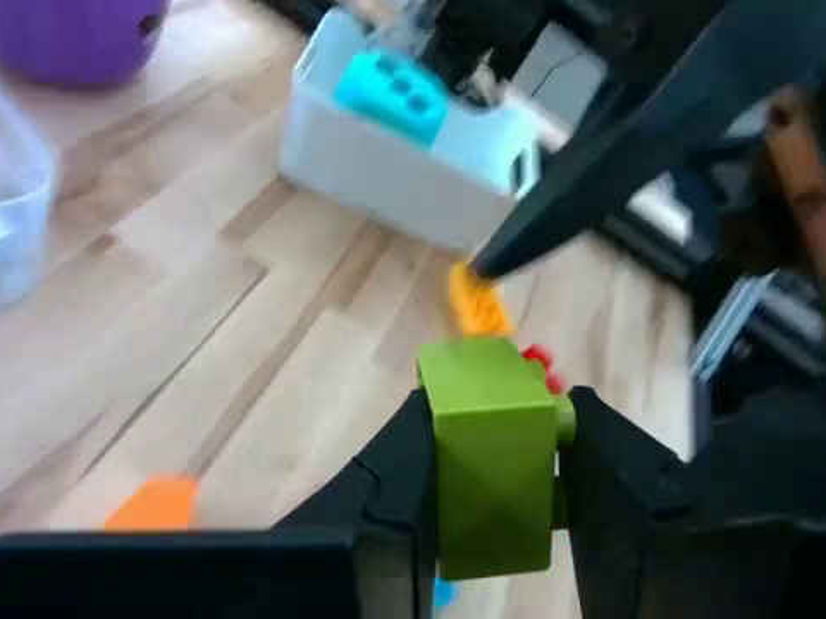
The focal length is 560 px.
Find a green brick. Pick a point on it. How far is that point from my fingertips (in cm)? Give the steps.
Where the fingertips would meet: at (491, 412), depth ≈ 11.0 cm
Green brick: at (486, 451), depth ≈ 8.6 cm
Forward = object depth − fingertip depth = 8.6 − 11.0 = -2.4 cm
Right of the fingertips ≈ -0.3 cm
Down from the fingertips ≈ 0.2 cm
Straight-line distance = √(forward² + right² + down²) = √((-2.4)² + (-0.3)² + 0.2²) = 2.4 cm
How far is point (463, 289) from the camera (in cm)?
42.8
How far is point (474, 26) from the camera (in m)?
0.491
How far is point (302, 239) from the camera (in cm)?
39.9
